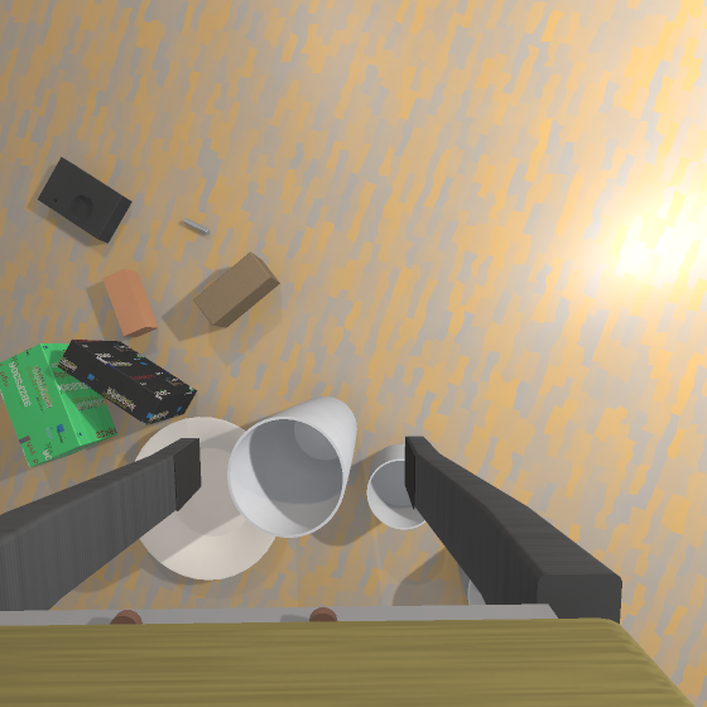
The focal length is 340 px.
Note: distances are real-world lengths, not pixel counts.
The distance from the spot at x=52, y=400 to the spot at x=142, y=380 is 104mm.
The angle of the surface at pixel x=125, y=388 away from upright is 90 deg.
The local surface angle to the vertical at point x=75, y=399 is 0 deg.
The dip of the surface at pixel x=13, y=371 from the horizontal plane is 0 deg.
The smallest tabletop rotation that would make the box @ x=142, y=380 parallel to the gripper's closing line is 31 deg.
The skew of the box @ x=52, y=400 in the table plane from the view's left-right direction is 67 deg.
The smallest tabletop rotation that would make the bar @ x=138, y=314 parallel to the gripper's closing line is 69 deg.
